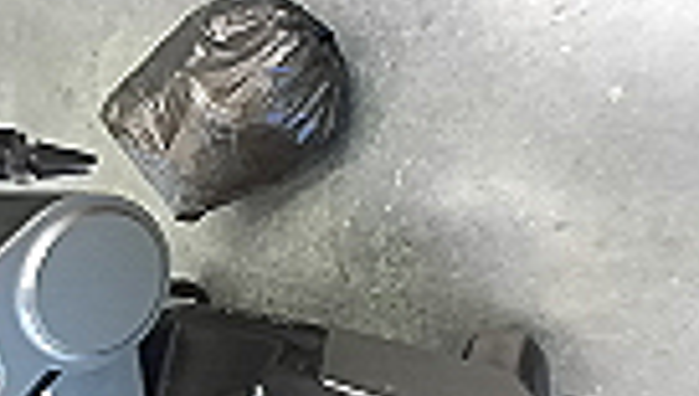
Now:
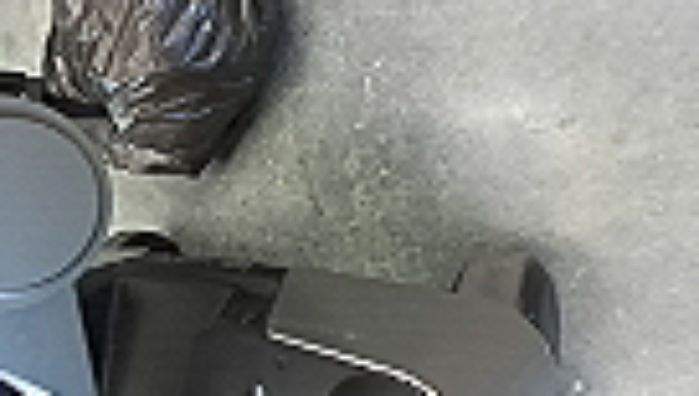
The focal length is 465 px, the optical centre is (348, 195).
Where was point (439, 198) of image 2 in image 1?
[452, 277]
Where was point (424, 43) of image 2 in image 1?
[447, 150]
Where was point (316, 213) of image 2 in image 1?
[342, 279]
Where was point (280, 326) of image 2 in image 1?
[330, 374]
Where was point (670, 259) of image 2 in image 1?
[639, 346]
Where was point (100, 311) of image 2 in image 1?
[157, 351]
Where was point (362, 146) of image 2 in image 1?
[388, 226]
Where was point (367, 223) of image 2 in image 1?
[387, 292]
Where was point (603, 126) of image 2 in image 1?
[588, 233]
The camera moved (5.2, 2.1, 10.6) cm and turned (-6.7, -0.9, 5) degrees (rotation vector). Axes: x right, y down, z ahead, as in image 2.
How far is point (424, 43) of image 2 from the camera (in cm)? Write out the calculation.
Match in image 1: (447, 150)
Lens distortion: small
Without the rotation = (447, 150) rotated by (6.7, 0.9, -5) degrees = (450, 85)
Disparity in y = 85 - 43 = 42 px
Pixels from centre = 85 - 195 = -110 px
Depth = (focal length × move down - pixels from centre × move ahead) / disparity = (465 × 2.1 - (-110) × 10.6) / 42 = (976.5 - (-1166)) / 42 = 2142.5 / 42 = 51.0 cm
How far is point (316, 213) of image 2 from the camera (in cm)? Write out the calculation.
Match in image 1: (342, 279)
Lens distortion: small
Without the rotation = (342, 279) rotated by (6.7, 0.9, -5) degrees = (354, 224)
Disparity in x = 354 - 316 = 38 px
Pixels from centre = 354 - 348 = 6 px
Depth = (focal length × move right - pixels from centre × move ahead) / disparity = (465 × 5.2 - 6 × 10.6) / 38 = (2418 - 63.6) / 38 = 2354.4 / 38 = 62.0 cm
